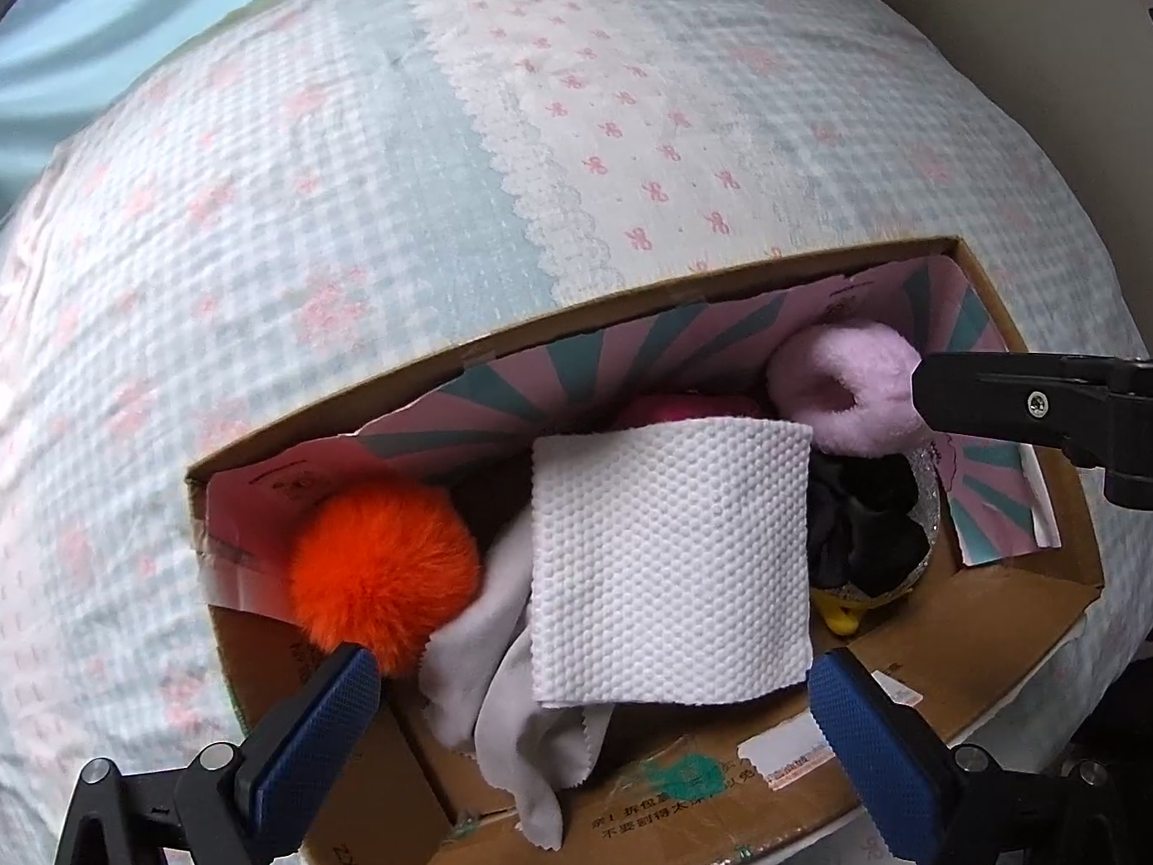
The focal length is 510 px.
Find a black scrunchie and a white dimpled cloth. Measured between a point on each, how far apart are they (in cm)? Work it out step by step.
Black scrunchie: pixel (866, 540), depth ≈ 17.4 cm
White dimpled cloth: pixel (671, 567), depth ≈ 16.7 cm
Difference in the image plane ≈ 7.7 cm
Depth difference = 17.4 − 16.7 = 0.7 cm
Distance = √(difference in the image plane² + depth difference²) = √(7.7² + 0.7²) = 7.7 cm
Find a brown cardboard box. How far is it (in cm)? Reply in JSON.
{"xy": [418, 852], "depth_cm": 16.0}
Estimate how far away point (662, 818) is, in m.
0.148
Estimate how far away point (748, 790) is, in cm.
14.5
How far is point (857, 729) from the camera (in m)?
0.088
